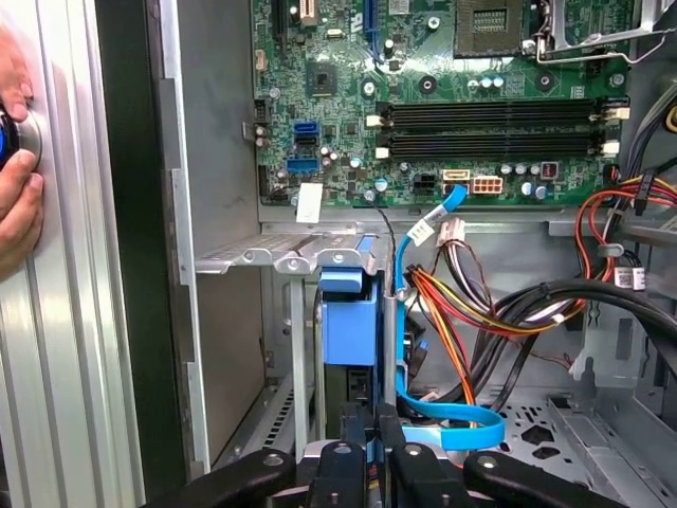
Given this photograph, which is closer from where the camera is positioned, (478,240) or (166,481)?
(166,481)

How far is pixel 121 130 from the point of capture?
15.0 cm

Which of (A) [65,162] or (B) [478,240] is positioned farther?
(A) [65,162]

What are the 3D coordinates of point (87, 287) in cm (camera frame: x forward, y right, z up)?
(35.9, -21.8, -2.4)

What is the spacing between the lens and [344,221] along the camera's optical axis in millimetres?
313

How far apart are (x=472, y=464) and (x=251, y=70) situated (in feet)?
0.924

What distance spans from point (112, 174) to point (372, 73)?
0.194m

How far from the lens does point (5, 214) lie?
320mm

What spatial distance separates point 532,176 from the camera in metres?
0.280

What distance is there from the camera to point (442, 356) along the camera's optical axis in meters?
0.324

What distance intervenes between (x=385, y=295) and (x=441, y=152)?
146 mm

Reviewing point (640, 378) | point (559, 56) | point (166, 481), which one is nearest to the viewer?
point (166, 481)

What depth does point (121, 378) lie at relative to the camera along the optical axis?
1.216 ft

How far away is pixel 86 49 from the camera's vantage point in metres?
0.324

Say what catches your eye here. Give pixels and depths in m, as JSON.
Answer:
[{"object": "disk", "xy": [349, 318], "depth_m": 0.167}]

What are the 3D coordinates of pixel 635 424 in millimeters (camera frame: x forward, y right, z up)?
(255, 183, -102)

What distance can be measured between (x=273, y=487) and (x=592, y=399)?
296mm

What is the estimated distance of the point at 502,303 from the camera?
26.7 cm
